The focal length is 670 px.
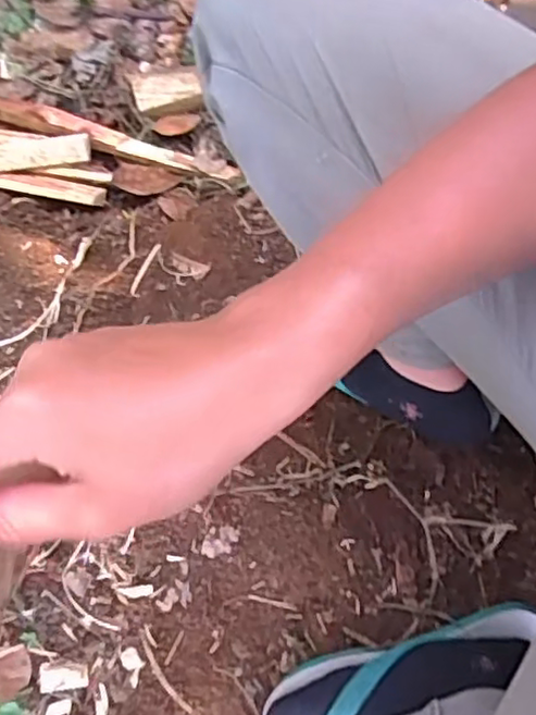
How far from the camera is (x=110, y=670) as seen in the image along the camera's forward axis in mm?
697

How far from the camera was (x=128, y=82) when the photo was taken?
40.65 inches

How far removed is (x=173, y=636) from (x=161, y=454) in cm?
49.5

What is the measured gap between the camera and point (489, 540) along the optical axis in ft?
2.190

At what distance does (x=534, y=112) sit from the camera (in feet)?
1.019

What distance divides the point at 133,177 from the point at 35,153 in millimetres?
154

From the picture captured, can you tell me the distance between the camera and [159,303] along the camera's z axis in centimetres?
78.6

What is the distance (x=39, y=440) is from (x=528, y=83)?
284 mm

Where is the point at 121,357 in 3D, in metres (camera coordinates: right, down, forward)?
(-0.056, -0.003, 0.258)

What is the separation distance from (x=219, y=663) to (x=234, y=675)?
17 millimetres

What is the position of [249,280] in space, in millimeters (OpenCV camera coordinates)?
(-23, -101, 801)

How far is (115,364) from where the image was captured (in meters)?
0.256

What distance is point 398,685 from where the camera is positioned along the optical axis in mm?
664

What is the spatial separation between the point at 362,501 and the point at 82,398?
0.504 m

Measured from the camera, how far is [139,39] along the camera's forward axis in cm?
109.4

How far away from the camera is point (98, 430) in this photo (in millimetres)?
248

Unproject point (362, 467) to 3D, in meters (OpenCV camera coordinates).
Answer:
(0.092, 0.097, 0.710)
